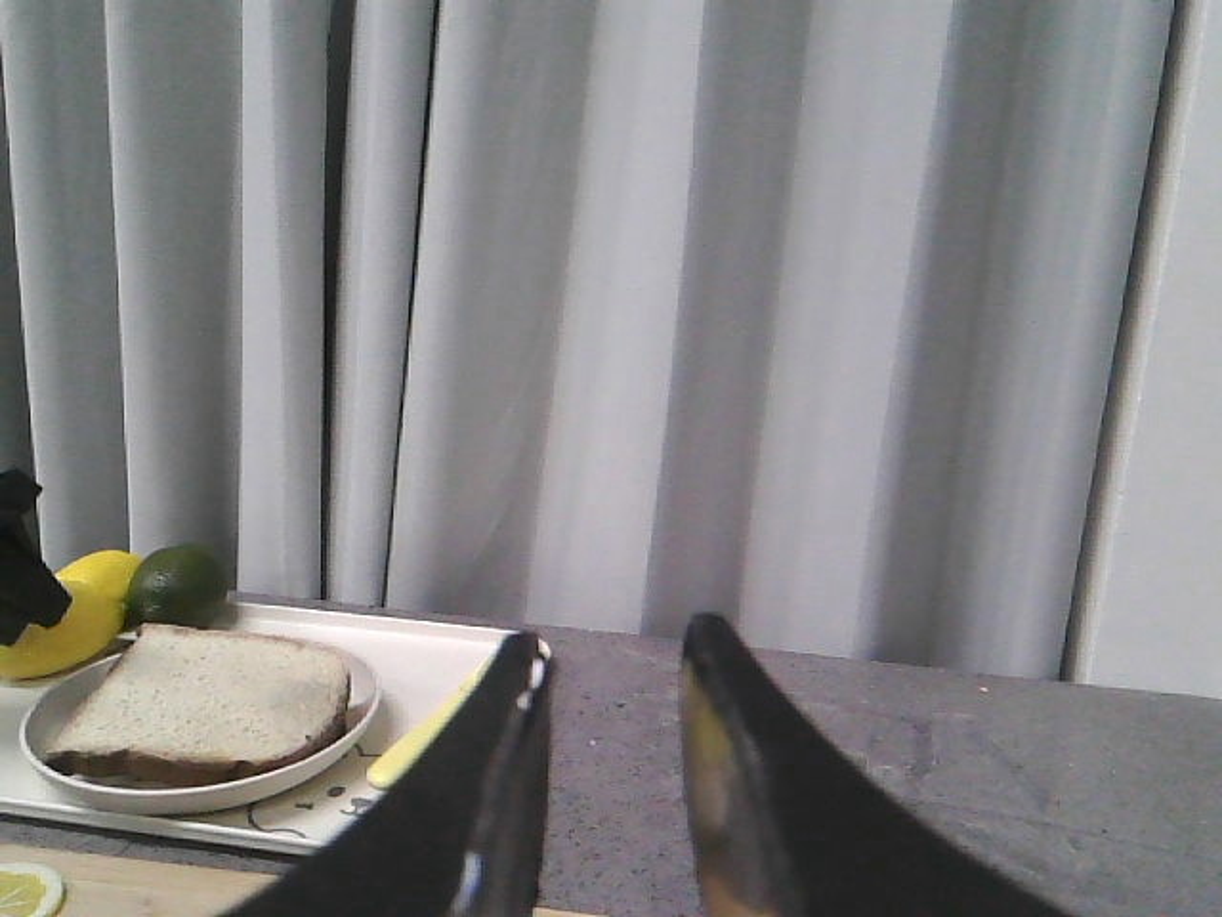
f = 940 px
[request] What distance is the wooden cutting board at (107, 887) from the camera at?
(A) 27.9 cm (B) 11.6 cm (C) 43.2 cm (D) 18.0 cm
[reply] C
[request] What distance is the bread at (197, 707) from the camera at?
(A) 52.6 cm (B) 31.2 cm
[reply] A
[request] What distance is the tray at (422, 660) from the camera at?
(A) 140.5 cm (B) 284.2 cm (C) 34.3 cm (D) 69.5 cm
[reply] D
[request] What distance is the plate at (48, 715) from the camera at?
(A) 54.2 cm (B) 99.0 cm
[reply] A
[request] Would you mind estimating how wide the bread at (197, 707) is?
(A) 14.1 cm (B) 7.3 cm
[reply] A
